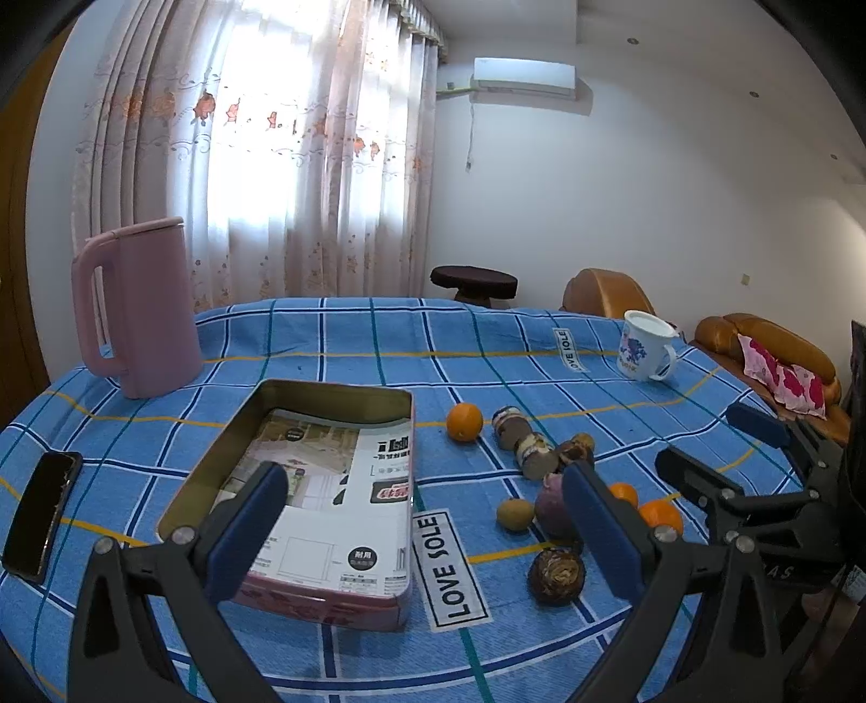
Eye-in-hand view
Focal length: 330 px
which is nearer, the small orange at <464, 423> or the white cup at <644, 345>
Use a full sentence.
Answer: Comparing how far the small orange at <464, 423> and the white cup at <644, 345> are from the camera, the nearer is the small orange.
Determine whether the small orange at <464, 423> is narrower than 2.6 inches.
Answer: Yes.
